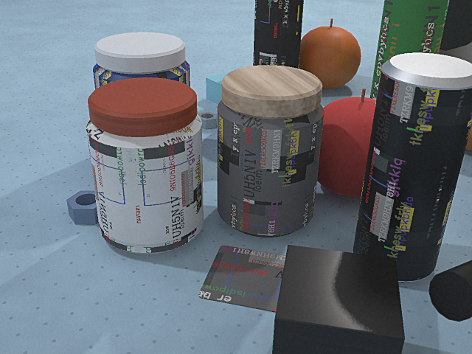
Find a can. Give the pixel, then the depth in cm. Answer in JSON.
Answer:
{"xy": [414, 160], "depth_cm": 28.7}

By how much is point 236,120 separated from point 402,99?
0.104m

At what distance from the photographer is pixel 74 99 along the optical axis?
59.7 cm

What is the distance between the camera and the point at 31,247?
35.8 cm

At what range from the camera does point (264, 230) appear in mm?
362

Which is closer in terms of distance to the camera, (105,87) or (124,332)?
(124,332)

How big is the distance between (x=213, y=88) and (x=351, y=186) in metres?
0.252

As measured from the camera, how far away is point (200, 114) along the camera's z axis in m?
0.539

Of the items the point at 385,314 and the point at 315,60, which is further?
the point at 315,60

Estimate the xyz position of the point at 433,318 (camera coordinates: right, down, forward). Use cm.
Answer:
(11.4, 8.2, 30.6)

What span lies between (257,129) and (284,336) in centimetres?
13.8

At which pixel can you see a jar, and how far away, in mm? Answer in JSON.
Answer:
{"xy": [268, 149], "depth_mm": 332}

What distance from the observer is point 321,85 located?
342mm

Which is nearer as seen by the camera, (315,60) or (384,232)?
(384,232)

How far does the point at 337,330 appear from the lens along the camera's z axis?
224 millimetres

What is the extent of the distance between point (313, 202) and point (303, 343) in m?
0.159

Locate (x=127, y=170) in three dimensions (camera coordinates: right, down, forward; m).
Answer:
(-0.065, -0.004, 0.315)

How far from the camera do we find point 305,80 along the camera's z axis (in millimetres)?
347

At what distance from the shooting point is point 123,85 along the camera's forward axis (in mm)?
343
